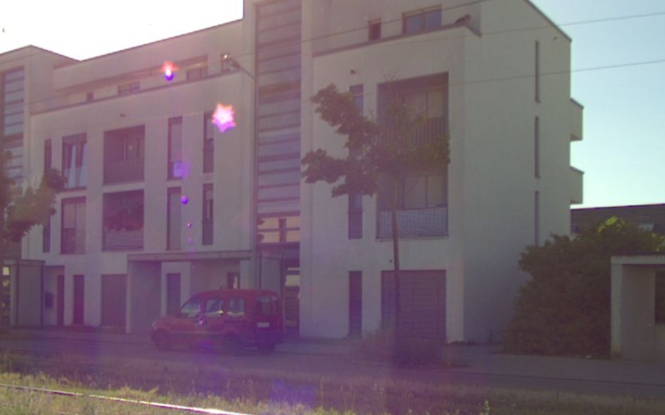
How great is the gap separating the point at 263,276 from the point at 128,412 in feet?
55.2

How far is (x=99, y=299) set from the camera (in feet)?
113

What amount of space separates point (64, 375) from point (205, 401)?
4.21 metres

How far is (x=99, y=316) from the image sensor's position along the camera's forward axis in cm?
3423

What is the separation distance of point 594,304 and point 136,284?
1537cm

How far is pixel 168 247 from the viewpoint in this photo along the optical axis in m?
32.8

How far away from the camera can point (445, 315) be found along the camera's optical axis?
87.5 feet

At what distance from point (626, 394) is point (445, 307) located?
12.9 meters

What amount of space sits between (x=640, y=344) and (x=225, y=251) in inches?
581

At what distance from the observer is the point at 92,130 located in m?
35.4

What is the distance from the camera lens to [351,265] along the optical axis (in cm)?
2843

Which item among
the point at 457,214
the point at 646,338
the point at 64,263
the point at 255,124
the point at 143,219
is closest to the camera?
the point at 646,338

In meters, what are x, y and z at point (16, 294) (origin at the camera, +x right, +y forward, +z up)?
(-13.21, 32.64, -3.47)

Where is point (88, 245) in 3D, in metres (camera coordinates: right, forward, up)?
(-10.70, 34.90, -1.56)

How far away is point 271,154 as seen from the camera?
32.2m

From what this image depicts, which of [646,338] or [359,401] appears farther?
[646,338]

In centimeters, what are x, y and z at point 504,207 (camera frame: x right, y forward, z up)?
(579, 2985, -6)

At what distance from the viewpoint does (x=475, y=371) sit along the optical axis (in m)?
18.5

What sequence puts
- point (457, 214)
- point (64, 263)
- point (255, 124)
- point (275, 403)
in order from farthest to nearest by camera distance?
point (64, 263) → point (255, 124) → point (457, 214) → point (275, 403)

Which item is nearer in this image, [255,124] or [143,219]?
[255,124]

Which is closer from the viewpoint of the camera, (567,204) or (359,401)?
(359,401)

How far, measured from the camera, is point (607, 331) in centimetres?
2267

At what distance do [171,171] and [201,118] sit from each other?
2.59 meters
